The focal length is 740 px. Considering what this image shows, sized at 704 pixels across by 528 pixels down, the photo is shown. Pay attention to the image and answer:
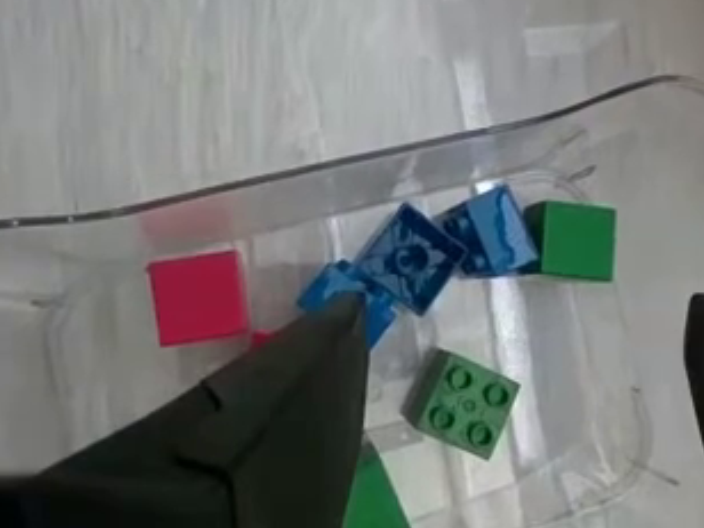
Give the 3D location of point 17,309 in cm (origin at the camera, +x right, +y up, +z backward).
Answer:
(-12.4, -1.6, -29.8)

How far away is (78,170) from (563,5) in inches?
8.64

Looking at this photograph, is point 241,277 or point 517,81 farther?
point 517,81

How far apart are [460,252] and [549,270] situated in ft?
0.12

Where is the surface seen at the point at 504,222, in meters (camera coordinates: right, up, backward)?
(0.060, 0.016, -0.285)

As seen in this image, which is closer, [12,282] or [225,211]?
[225,211]

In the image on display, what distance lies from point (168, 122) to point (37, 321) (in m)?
0.09

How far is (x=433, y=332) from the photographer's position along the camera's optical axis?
0.31m

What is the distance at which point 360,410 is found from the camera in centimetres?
10.3

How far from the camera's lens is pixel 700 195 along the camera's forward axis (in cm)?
32.8

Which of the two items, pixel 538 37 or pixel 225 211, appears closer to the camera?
pixel 225 211

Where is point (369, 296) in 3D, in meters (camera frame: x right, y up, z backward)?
(0.007, -0.012, -0.284)

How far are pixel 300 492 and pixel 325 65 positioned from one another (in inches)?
10.19

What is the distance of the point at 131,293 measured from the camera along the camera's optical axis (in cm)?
30.2

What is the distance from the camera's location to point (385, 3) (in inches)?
12.53

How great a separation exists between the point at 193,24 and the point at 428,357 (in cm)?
16.9

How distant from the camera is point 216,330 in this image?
27.0 cm

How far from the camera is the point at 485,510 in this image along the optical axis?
1.025ft

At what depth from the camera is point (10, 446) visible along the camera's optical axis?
29.6 centimetres

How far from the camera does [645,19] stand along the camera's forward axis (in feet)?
1.08

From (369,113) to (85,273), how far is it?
12.8 cm
